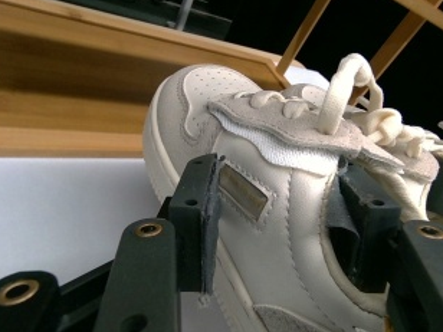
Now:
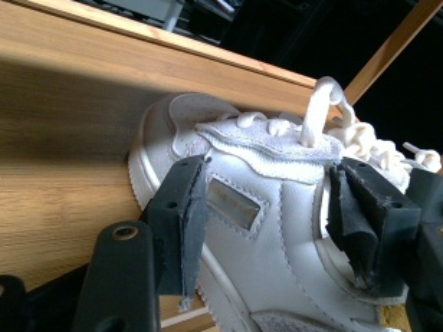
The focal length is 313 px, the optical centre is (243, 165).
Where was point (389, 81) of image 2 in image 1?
hidden
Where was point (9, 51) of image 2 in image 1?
out of view
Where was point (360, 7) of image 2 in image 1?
out of view
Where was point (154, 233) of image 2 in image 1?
on the gripper
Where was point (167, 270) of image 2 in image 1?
on the gripper
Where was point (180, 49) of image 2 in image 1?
out of view
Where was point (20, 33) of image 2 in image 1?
out of view
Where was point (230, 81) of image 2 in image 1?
out of view
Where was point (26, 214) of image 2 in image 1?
out of view
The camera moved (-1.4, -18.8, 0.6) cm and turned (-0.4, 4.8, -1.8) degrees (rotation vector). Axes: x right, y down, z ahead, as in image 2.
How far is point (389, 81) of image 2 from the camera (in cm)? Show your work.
In image 1: hidden, so can't triangulate
Estimated depth ≈ 108.7 cm
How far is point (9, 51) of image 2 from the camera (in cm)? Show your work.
In image 1: out of view, so can't triangulate
Estimated depth ≈ 16.3 cm
